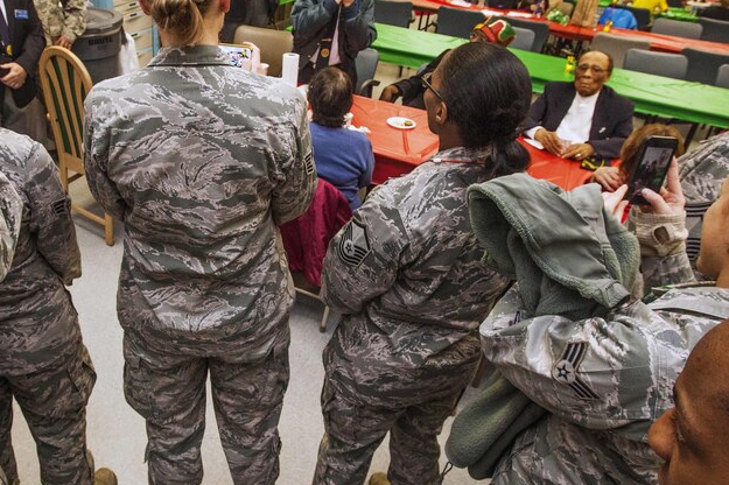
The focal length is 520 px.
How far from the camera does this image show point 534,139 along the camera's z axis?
9.83 ft

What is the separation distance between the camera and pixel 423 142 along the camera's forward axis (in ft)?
9.26

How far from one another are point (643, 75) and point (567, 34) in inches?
63.6

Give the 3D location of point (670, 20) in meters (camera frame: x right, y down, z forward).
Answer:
(3.20, -2.42, 6.34)

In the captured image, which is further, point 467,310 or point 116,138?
point 467,310

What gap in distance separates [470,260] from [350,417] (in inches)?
21.5

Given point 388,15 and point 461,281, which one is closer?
point 461,281

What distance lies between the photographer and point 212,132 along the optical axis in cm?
98

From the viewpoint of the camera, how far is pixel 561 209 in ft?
2.98

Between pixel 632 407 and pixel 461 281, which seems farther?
pixel 461 281

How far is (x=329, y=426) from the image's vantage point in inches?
59.4

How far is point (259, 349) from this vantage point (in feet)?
4.16

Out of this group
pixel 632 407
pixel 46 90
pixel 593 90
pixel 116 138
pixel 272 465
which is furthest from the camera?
pixel 593 90

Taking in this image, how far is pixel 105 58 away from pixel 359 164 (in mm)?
2406

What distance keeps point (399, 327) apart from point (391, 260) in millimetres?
204

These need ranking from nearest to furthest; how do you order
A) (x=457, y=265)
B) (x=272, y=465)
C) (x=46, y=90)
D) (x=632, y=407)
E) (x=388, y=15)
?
(x=632, y=407), (x=457, y=265), (x=272, y=465), (x=46, y=90), (x=388, y=15)

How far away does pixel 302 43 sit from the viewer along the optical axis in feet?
11.4

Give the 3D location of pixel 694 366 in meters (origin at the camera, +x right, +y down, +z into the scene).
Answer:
(0.28, 0.11, 0.53)

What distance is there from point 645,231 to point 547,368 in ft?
1.63

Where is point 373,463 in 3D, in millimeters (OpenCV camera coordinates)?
(13, 831, 2061)

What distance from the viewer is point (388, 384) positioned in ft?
4.46

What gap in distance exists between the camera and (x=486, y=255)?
1140 mm

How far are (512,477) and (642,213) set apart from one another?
0.60m
